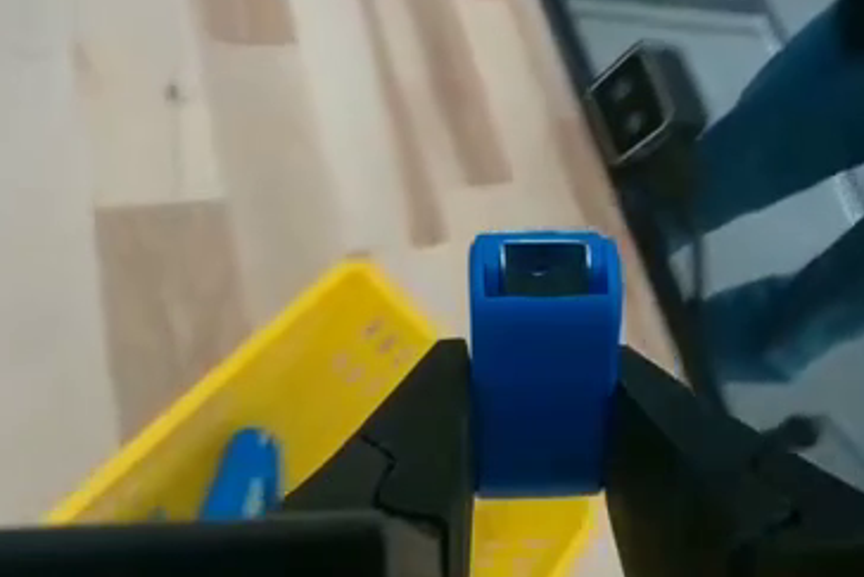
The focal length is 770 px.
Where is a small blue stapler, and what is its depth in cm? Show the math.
Position in the image: (542, 359)
Opposite edges: (471, 364), (620, 364)
Size in pixels = 620 - 471 = 149 px
Physical size ≈ 1.8 cm
Depth = focal length · physical size / size in pixels = 770 · 1.8 / 149 = 9.3 cm
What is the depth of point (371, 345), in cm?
25.9
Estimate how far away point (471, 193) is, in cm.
34.6
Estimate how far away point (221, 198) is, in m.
0.29
